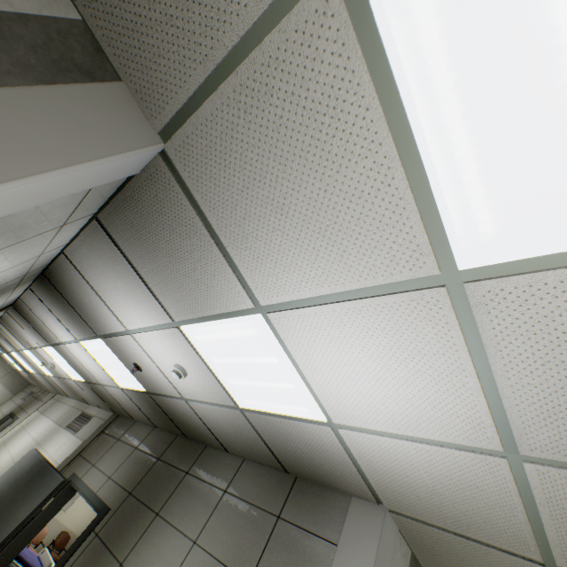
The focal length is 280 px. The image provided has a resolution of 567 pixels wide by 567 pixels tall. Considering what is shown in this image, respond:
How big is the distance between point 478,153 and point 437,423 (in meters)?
1.29

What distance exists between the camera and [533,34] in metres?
0.63

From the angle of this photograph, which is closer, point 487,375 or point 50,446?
point 487,375

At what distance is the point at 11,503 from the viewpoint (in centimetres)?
465

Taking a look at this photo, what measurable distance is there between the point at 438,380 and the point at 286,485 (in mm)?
2330

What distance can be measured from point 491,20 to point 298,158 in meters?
0.60

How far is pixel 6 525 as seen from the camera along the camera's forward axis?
14.3 feet

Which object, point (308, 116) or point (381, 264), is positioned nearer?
point (308, 116)

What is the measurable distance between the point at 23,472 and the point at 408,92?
773 centimetres

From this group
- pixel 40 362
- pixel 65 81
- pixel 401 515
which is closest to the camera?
pixel 65 81

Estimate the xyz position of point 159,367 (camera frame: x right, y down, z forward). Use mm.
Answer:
(-1383, 930, 3150)

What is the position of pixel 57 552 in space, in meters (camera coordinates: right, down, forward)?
(-7.34, 8.72, 9.20)

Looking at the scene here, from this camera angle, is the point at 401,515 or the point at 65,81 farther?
the point at 401,515

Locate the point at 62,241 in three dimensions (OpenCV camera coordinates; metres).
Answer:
(-1.81, -0.35, 2.33)

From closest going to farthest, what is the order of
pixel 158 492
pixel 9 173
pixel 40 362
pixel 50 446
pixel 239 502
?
pixel 9 173, pixel 239 502, pixel 158 492, pixel 50 446, pixel 40 362

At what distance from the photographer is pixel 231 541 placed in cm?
265

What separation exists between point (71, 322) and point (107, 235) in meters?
2.57

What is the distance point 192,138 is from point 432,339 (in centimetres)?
135

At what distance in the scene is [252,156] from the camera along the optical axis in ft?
3.75

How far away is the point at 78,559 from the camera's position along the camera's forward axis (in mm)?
3340

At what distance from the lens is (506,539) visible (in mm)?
1704

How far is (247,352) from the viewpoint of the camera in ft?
6.56

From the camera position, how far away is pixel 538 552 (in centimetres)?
162
